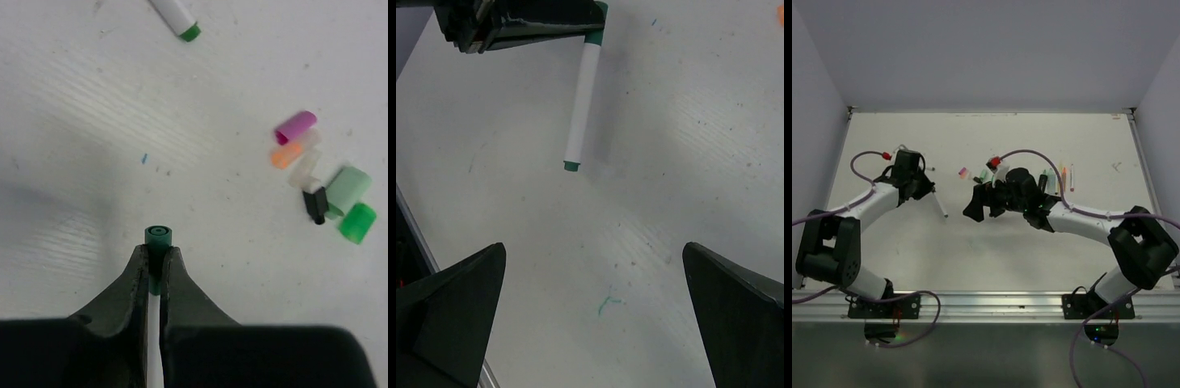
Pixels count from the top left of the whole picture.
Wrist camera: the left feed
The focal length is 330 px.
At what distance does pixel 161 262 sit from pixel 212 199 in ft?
0.356

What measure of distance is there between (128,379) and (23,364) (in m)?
0.029

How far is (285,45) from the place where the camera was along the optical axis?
21.8cm

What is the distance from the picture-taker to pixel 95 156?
177 mm

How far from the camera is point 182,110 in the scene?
0.195 metres

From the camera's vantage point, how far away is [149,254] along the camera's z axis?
5.21 inches

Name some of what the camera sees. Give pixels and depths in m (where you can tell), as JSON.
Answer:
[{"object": "pale green cap", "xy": [349, 190], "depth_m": 0.265}, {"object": "clear cap", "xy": [306, 169]}, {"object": "black cap", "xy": [316, 206], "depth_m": 0.257}, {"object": "bright green cap", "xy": [357, 223], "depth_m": 0.291}, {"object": "pink cap", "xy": [295, 125], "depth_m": 0.230}, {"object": "orange cap", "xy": [286, 156], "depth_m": 0.233}]

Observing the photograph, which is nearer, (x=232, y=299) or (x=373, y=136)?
(x=232, y=299)

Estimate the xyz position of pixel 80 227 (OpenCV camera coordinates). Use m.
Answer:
(-0.065, 0.019, 0.182)

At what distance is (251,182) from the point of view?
9.22 inches

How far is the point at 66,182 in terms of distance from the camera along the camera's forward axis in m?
0.173

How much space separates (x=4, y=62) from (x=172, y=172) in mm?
104

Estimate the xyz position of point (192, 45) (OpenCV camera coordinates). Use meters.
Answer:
(-0.001, -0.085, 0.187)

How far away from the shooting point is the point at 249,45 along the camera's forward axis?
0.205 m

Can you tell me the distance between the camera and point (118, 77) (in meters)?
0.172

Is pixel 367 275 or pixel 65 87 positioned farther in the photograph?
pixel 367 275

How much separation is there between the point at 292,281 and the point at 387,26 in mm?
219

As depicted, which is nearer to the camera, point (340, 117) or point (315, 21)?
point (315, 21)
